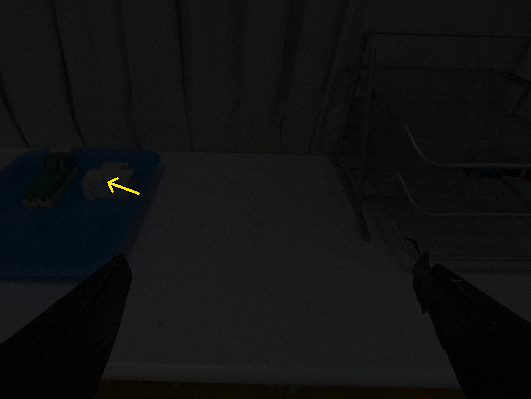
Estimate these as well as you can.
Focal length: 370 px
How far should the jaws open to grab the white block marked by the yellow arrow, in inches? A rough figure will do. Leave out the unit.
4
